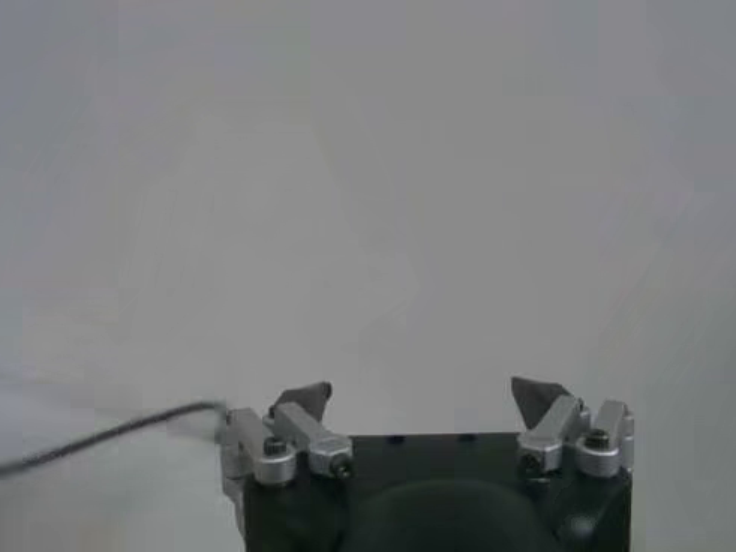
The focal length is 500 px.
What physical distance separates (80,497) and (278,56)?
1.292 ft

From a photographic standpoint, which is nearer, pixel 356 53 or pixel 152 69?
pixel 356 53

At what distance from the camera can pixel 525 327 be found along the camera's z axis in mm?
403

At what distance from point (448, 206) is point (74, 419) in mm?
433

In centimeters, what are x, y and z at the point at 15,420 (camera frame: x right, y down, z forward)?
(-34.6, 14.3, 51.1)

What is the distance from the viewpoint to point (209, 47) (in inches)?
17.36

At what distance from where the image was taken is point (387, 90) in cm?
39.8

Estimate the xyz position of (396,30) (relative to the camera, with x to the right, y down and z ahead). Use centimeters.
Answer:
(2.3, -19.1, 38.6)

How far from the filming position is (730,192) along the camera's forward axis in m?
0.357

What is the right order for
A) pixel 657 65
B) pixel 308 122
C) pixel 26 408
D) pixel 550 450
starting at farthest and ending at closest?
pixel 26 408, pixel 308 122, pixel 657 65, pixel 550 450

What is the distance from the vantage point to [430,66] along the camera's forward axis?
384 millimetres

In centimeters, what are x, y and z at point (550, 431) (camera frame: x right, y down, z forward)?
(5.8, 4.9, 15.1)

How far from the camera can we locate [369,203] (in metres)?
0.422

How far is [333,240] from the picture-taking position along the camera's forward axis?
0.438 meters

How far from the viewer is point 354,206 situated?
426 millimetres

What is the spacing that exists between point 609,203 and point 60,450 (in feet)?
1.723

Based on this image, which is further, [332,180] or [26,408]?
[26,408]

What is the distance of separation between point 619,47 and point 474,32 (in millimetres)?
109

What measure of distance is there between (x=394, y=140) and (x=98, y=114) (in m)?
0.292

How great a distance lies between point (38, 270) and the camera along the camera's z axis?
20.78 inches

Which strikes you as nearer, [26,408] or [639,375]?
[639,375]

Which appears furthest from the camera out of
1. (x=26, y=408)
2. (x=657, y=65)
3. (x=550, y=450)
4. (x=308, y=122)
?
(x=26, y=408)

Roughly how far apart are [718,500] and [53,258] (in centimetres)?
66.6
